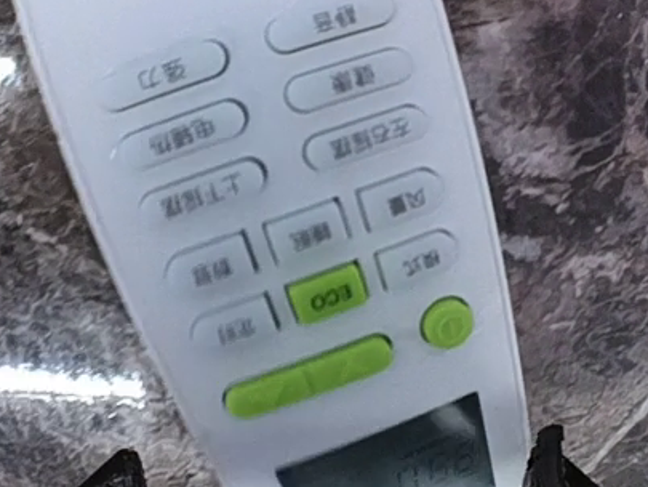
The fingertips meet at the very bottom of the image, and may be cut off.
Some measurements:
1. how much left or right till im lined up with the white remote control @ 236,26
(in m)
0.012 m left
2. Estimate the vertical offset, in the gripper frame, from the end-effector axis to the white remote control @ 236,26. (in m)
0.079 m up
